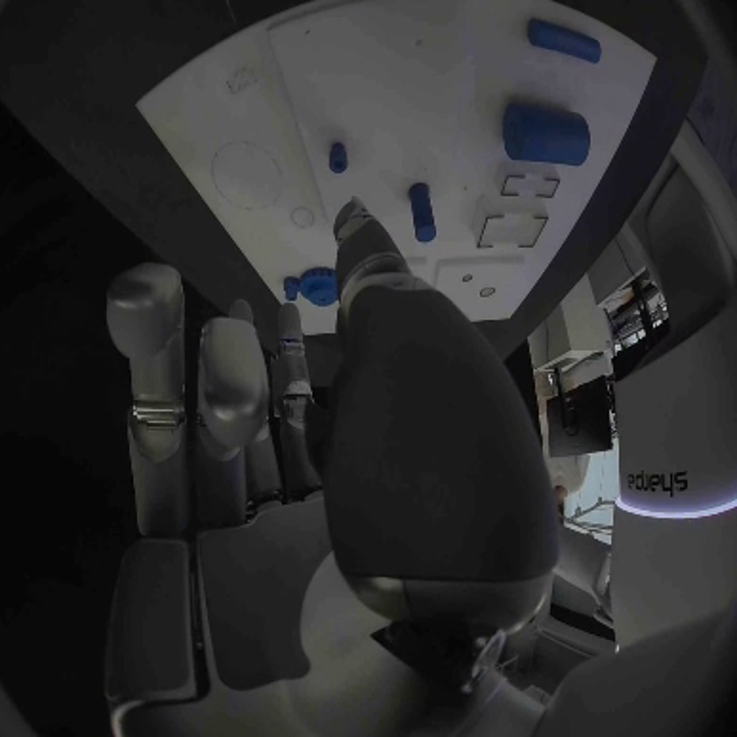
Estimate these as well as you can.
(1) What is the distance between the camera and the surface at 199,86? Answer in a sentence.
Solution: The camera is separated from the surface at 199,86 by 9.9 cm.
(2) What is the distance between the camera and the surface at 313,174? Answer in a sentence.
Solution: The camera is separated from the surface at 313,174 by 17.8 cm.
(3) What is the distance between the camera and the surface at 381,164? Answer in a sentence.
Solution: The camera is separated from the surface at 381,164 by 16.3 cm.
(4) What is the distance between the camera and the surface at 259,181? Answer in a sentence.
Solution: The camera is separated from the surface at 259,181 by 17.5 cm.
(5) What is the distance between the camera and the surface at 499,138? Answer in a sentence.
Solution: The camera is separated from the surface at 499,138 by 15.4 cm.
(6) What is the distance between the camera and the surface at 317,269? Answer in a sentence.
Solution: The camera is separated from the surface at 317,269 by 28.5 cm.
